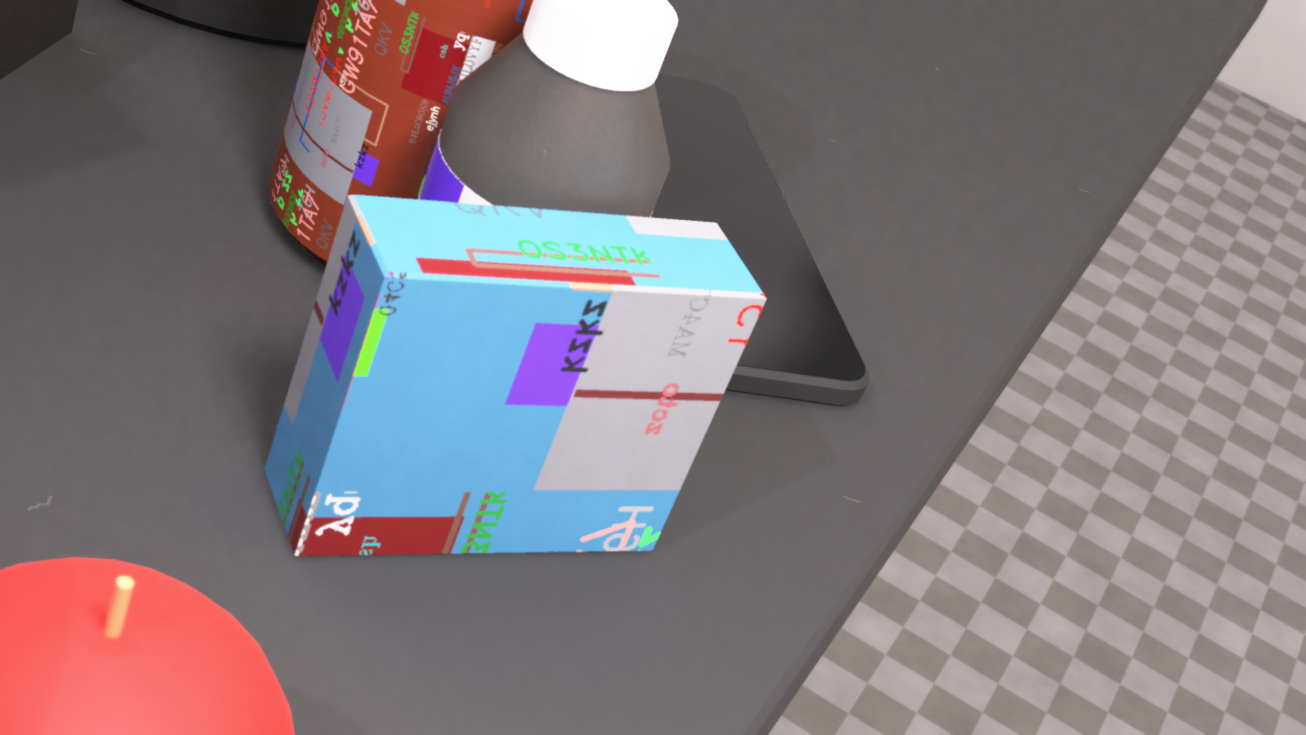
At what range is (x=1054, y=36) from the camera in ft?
2.628

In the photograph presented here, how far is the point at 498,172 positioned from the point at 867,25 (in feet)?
1.151

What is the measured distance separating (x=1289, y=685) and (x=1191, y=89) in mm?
1369

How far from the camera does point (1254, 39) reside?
3.320 m

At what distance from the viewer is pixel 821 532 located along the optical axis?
0.483 metres

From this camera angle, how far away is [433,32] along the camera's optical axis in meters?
0.455

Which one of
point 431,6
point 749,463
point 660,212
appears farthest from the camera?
point 660,212

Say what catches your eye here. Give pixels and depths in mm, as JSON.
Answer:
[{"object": "box", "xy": [505, 379], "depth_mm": 403}]

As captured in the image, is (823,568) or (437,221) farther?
(823,568)

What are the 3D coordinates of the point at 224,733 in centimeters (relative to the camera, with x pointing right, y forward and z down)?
(-6.2, 29.5, 5.3)

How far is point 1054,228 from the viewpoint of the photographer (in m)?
0.661

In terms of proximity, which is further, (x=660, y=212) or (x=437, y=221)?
(x=660, y=212)

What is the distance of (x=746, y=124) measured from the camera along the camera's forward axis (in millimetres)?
626

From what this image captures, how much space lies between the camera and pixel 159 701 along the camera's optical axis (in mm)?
290

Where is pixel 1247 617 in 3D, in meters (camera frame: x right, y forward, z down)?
(0.618, 2.106, 0.260)

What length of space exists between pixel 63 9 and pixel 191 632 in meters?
0.285

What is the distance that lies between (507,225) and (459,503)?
0.060 m

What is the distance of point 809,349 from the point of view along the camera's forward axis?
0.532m
